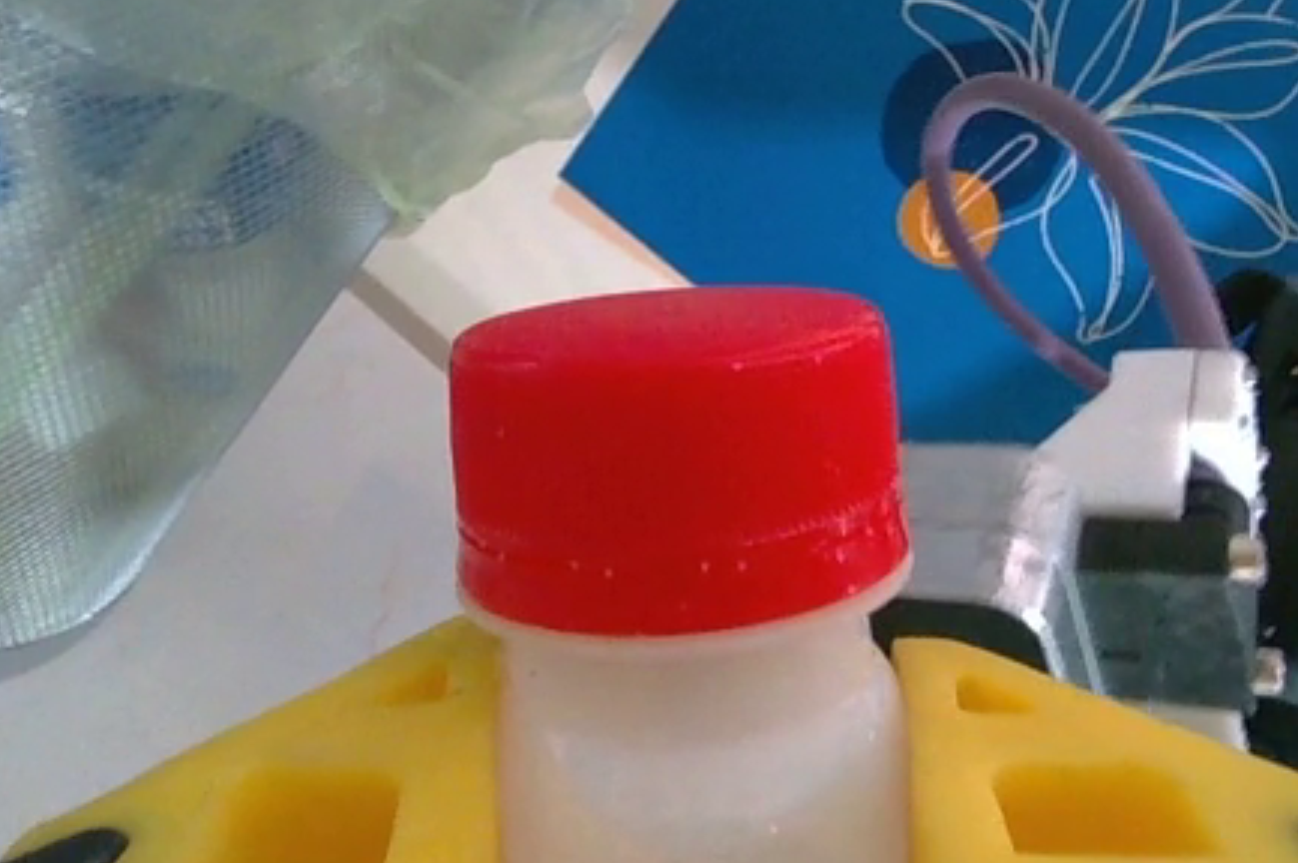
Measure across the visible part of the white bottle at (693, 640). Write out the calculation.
Actual size ≈ 2.3 cm
Edge pixels: (502, 650), (867, 632)
Apparent size = √((867 - 502)² + (650 - 632)²) = 365 px
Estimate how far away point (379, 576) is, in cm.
52.7
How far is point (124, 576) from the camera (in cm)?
39.4
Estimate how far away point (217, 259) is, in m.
0.32
